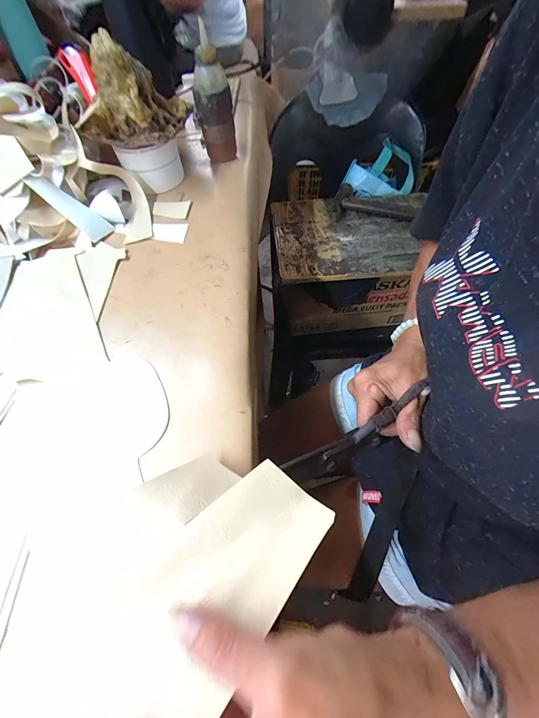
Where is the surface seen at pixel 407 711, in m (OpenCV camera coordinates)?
(0.055, 0.141, 0.122)

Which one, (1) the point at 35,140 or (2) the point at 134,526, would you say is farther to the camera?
(1) the point at 35,140

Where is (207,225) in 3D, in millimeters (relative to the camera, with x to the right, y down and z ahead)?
(-83, -179, 410)

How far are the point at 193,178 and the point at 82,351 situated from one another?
0.32 metres

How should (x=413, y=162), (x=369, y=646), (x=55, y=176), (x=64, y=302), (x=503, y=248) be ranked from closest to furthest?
(x=369, y=646) < (x=503, y=248) < (x=64, y=302) < (x=55, y=176) < (x=413, y=162)

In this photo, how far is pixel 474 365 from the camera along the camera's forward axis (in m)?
0.18

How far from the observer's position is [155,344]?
31.4 centimetres

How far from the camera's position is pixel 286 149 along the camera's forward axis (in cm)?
73.8

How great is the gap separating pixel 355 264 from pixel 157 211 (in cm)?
34.9

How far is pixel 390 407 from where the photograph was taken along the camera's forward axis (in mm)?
255

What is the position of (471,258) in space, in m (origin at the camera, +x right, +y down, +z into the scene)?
(0.133, -0.066, 0.201)

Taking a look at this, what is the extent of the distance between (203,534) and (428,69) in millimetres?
1954

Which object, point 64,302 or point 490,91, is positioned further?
point 64,302

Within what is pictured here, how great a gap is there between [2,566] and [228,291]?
0.29 meters

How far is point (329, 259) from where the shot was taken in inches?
23.04

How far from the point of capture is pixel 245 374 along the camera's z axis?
293 millimetres

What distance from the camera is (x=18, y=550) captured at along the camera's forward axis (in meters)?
0.22

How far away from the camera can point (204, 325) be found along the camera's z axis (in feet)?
1.06

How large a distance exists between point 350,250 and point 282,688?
610mm

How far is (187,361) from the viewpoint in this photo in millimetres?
303

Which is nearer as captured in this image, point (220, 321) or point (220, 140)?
point (220, 321)

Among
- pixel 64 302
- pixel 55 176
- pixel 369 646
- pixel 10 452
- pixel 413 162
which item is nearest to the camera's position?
pixel 369 646

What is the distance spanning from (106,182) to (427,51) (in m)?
1.69
